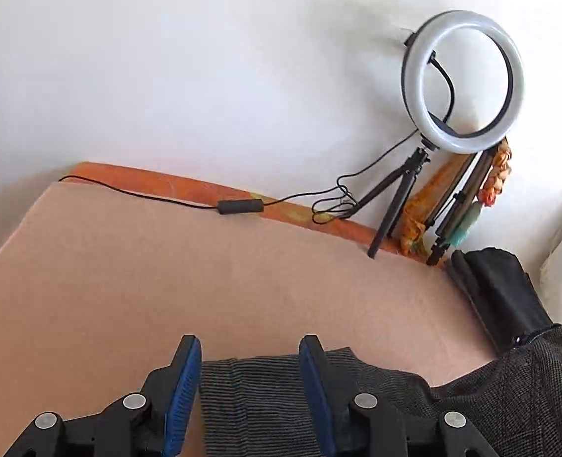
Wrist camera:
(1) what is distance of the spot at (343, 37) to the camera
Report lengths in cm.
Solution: roughly 39.5 cm
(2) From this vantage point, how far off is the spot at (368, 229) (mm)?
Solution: roughly 577 mm
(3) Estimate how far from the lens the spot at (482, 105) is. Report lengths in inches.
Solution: roughly 18.1 in
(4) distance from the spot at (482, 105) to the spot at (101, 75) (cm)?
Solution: roughly 66.1 cm
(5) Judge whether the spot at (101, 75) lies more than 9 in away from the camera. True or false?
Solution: true
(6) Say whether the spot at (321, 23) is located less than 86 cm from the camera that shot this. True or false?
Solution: true
